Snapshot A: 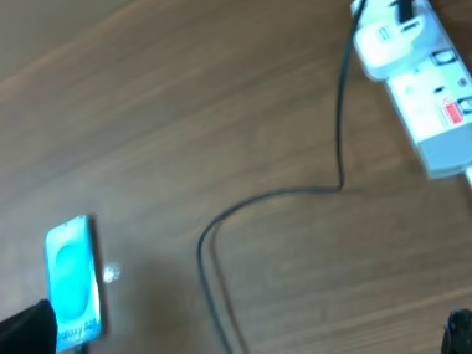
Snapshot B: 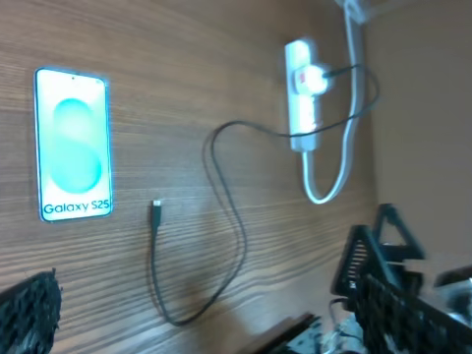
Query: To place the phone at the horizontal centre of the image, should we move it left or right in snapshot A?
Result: Right
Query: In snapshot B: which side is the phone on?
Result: Left
